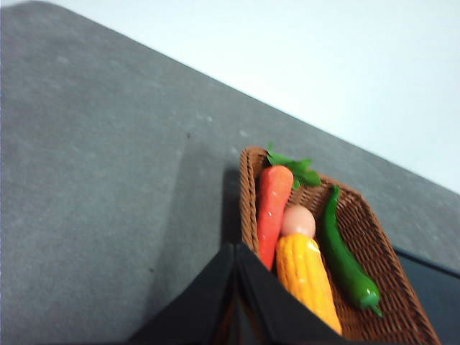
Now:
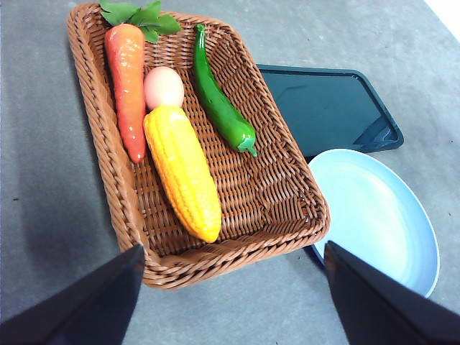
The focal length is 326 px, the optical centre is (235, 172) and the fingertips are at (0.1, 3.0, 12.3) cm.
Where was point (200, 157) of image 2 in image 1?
[329, 290]
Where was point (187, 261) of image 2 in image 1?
out of view
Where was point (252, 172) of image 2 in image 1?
[369, 336]
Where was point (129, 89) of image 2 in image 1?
[272, 213]
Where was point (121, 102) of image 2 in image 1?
[264, 221]
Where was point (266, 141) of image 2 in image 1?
[391, 306]
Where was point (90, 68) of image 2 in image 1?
[252, 186]
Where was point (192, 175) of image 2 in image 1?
[320, 304]
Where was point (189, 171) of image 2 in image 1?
[318, 299]
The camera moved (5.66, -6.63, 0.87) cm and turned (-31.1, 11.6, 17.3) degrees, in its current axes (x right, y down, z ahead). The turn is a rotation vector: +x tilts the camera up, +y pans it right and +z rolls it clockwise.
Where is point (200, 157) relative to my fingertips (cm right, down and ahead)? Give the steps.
Same point in image 1: (329, 290)
Lens distortion: small
Without the rotation = (329, 290) rotated by (31.1, -11.6, -17.3) degrees = (261, 87)
Disparity in y = 87 - 157 = -70 px
Pixels from centre = 87 - 172 = -85 px
Depth = (focal length · move down - pixels from centre · move ahead) / disparity = (326 · (-6.63) - (-85) · 0.87) / (-70) = (-2161.38 - (-73.95)) / (-70) = -2087.43 / (-70) = 29.8 cm
Right of the camera = (x - centre x) · depth / focal length = (200 - 235) · 29.8 / 326 = -3.2 cm
Down from the camera = (y - centre y) · depth / focal length = (157 - 172) · 29.8 / 326 = -1.4 cm
From the fingertips = (right, down, depth) - fingertips = (-3.2, -1.4, 29.8) - (0.1, 3.0, 12.3) = (-3.3, -4.4, 17.5) cm
Would the fingertips close on that exact spot? no
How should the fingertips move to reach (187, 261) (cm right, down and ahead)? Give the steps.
Same point in image 1: out of view, so can't triangulate
Depth by eye ≈ 25.0 cm
Right of the camera = (x - centre x) · depth / focal length = (187 - 235) · 25.0 / 326 = -3.7 cm
Down from the camera = (y - centre y) · depth / focal length = (261 - 172) · 25.0 / 326 = 6.8 cm
From the fingertips = (right, down, depth) - fingertips = (-3.7, 6.8, 25.0) - (0.1, 3.0, 12.3) = (-3.8, 3.8, 12.7) cm
Would the fingertips close on that exact spot? no
